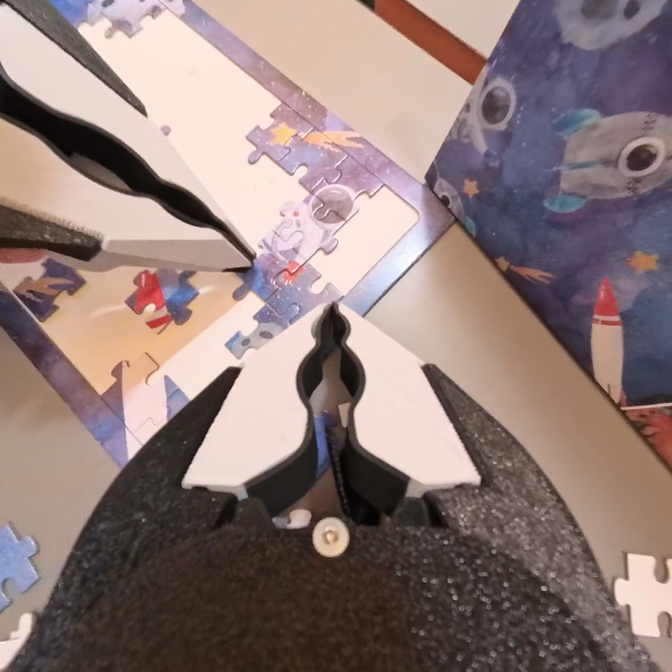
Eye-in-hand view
[request] Is the point at (287,365) nearer to the point the photo was taken from than the point at (305,163)? Reply YES or NO.
[reply] YES
[request] Tell me how far into the scene the point at (72,15) sits, measured from the camera. (Unit: cm)
[reply] 20.4
[request] How much farther off is the point at (574,333) than the point at (569,89), in cm?
[reply] 4.2
[request] I'd like to know the distance between the point at (72,15) and the point at (574,333). (Unit: cm)
[reply] 35.6
[request] Please tell me the depth of the point at (392,354) as seen from the camera. (Unit: cm)
[reply] 10.0
[request] How far does the point at (607,108) lie from the point of view of this shot, in cm?
[reply] 9.8
